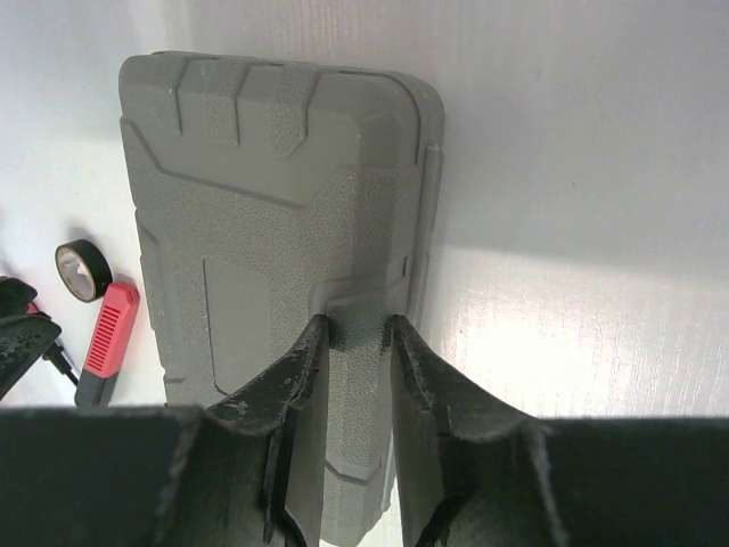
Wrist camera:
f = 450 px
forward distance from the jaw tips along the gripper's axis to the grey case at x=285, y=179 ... 2.6 cm
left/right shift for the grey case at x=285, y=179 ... left 2.3 cm
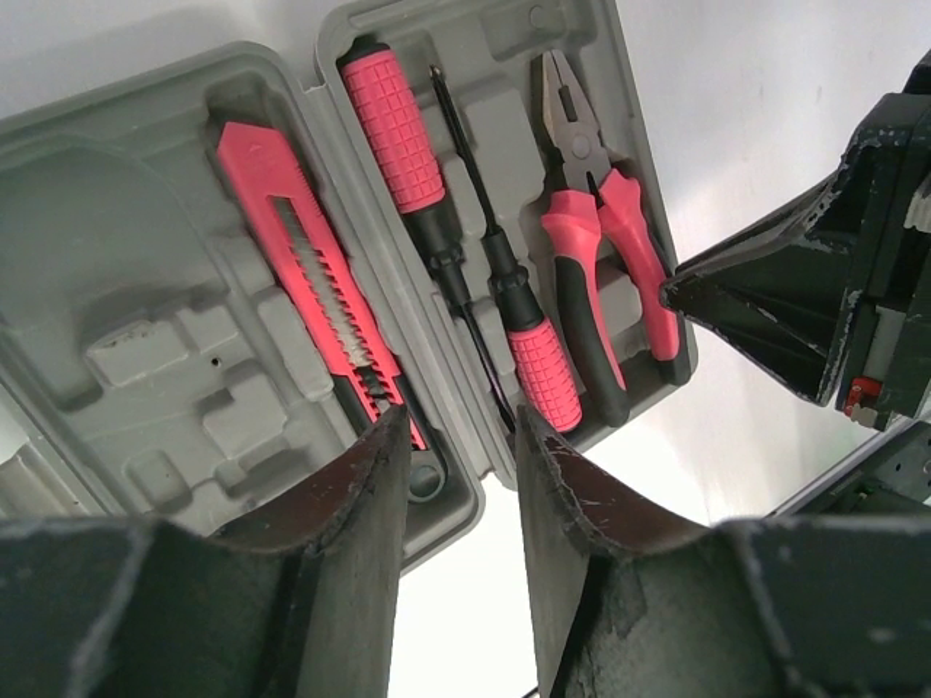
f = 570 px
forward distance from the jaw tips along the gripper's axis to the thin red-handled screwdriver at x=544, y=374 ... 6.7 cm
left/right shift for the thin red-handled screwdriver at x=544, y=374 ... right 3.5 cm
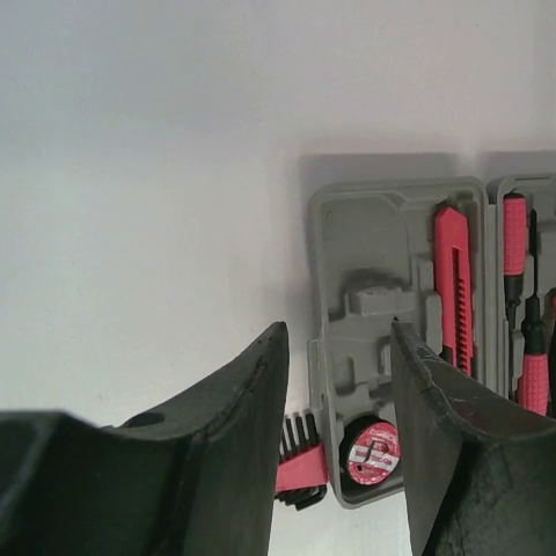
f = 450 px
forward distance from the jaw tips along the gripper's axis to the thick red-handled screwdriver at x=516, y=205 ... 15.1 cm
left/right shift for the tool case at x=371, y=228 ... right 1.9 cm
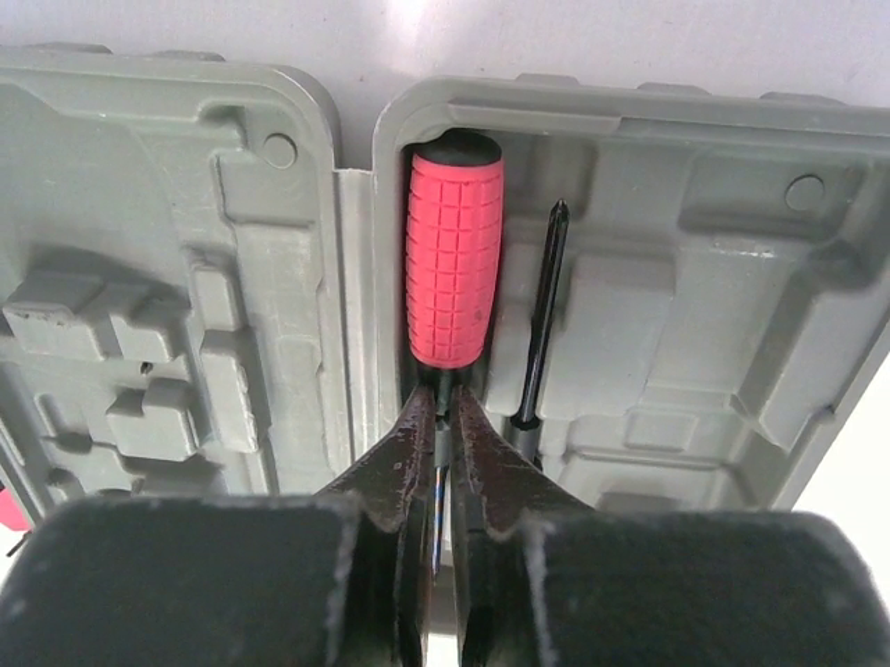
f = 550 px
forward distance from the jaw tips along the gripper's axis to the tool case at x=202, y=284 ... 2.1 cm
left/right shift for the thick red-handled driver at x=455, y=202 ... right 0.3 cm
